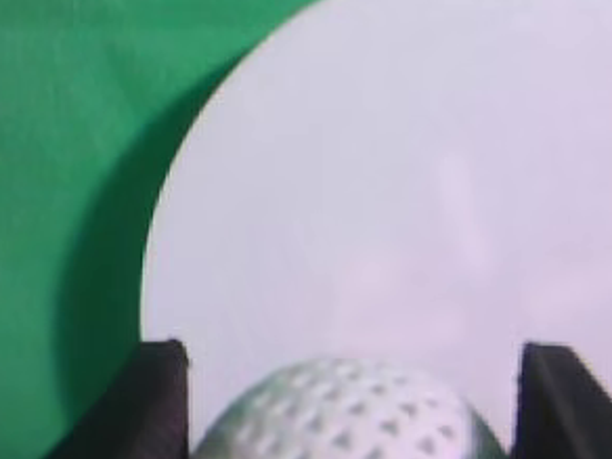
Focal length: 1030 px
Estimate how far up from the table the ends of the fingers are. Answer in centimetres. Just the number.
6.5

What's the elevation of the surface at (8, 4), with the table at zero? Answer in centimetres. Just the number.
0.0

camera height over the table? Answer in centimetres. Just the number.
18.5

